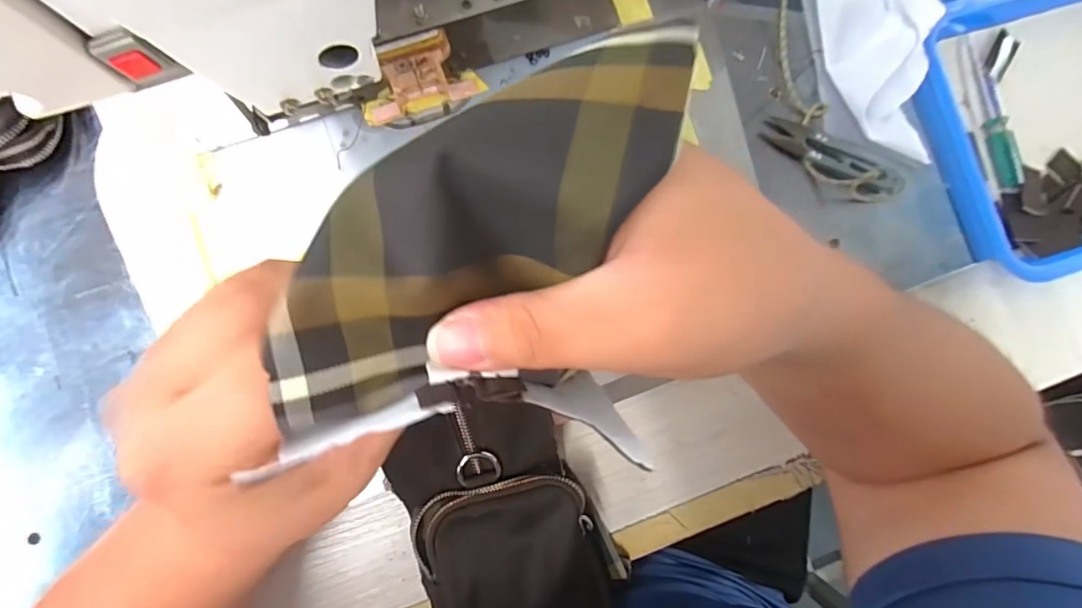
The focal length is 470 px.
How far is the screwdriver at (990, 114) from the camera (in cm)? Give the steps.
Opposite edges: (967, 36), (1015, 194)
Real span parallel to the image plane ≈ 13.0 cm
Span in the image = √((1015 - 967)² + (194 - 36)²) = 165 px
Depth = focal length · real span / span in the image = 470 · 13.0 / 165 = 37.0 cm
